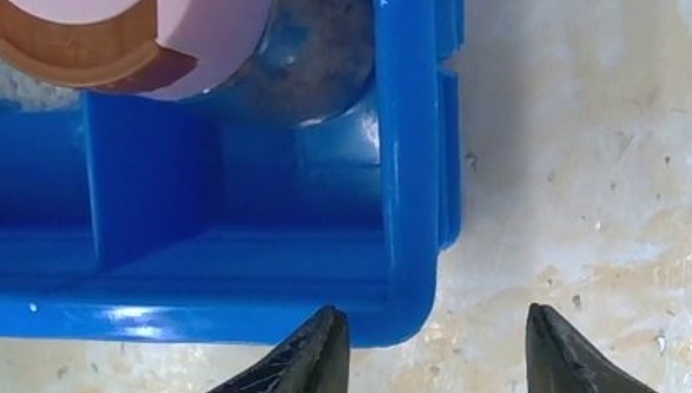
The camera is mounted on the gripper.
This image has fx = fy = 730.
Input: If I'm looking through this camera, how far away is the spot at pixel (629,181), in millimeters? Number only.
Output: 215
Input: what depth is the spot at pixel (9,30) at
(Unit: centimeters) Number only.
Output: 13.5
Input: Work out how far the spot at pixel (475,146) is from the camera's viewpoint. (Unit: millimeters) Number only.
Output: 227
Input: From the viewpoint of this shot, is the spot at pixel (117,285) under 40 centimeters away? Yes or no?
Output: yes
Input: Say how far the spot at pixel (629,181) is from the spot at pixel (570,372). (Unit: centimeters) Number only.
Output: 13.1
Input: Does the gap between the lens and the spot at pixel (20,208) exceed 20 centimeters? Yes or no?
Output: yes
